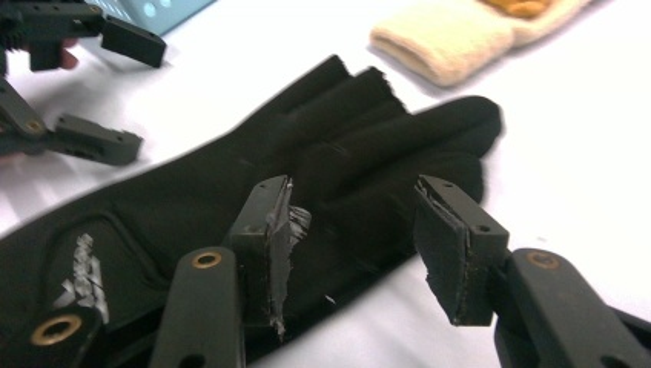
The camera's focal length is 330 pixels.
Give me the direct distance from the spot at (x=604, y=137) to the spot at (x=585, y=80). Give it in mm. 39 mm
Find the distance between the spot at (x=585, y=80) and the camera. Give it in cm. 17.2 cm
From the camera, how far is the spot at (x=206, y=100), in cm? 22.0 cm
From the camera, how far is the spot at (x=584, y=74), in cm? 17.4 cm
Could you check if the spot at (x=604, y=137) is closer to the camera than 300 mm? yes
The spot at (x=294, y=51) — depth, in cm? 23.1 cm
